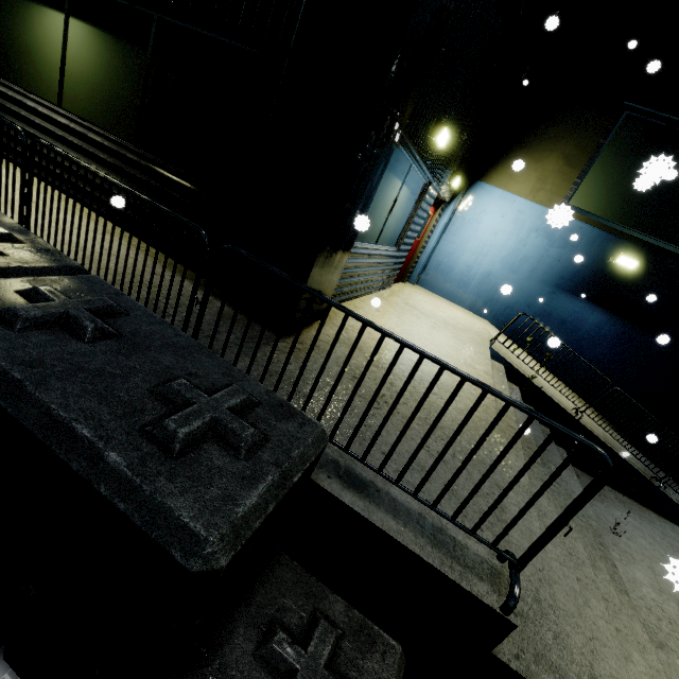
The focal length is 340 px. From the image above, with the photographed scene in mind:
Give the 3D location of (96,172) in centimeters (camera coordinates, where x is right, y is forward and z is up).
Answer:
(-174, 242, 119)

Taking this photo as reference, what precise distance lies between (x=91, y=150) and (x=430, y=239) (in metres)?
8.53

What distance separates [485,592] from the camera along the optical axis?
6.15 ft

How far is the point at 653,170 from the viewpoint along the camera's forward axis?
4.20 feet

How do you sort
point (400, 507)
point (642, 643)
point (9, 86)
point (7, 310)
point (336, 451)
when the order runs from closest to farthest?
point (7, 310) → point (400, 507) → point (336, 451) → point (642, 643) → point (9, 86)

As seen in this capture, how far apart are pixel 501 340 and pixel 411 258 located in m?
3.41

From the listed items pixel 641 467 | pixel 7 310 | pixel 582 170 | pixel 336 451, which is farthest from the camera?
pixel 582 170

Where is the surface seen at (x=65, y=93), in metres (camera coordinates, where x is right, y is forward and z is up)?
(-3.71, 4.60, 3.33)

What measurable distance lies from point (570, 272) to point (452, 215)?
3725mm

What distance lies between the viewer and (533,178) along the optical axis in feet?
31.4

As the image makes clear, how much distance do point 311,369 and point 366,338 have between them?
1.58m

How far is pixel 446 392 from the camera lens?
418cm

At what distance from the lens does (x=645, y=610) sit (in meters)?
4.46

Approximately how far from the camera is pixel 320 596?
2061 millimetres

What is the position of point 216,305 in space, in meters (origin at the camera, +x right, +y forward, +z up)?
(-1.34, 3.70, 0.38)

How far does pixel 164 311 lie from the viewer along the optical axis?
248 cm

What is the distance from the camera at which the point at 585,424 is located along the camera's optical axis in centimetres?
734

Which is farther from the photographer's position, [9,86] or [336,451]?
[9,86]

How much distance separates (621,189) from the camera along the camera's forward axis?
9000 millimetres

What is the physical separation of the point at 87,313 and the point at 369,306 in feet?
16.3

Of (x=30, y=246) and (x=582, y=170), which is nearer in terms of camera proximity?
(x=30, y=246)

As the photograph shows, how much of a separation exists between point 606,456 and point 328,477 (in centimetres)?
148

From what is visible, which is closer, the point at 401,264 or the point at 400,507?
the point at 400,507
